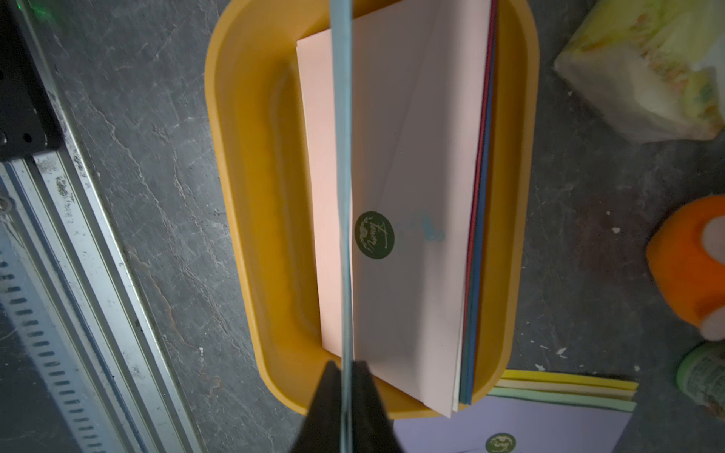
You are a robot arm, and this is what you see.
Q1. Would packing the lilac paper envelope near 545,428 away shrink the tally of items right of the gripper in the camera's view?
A1. yes

Q2. Sweeping the cream envelope near 419,51 farther from the lilac paper envelope near 545,428: fingers go on which side of the cream envelope near 419,51, left or right, in the camera view?
A2. right

Q3. If a background remover erased everything farther away than the nearer of the cream envelope near 419,51 and the lilac paper envelope near 545,428, would the cream envelope near 419,51 survive?
A3. yes

Q4. If depth keying removed only the more distant of the lilac paper envelope near 545,428 and the cream envelope near 419,51, would the cream envelope near 419,51 disappear from the picture?
A4. no

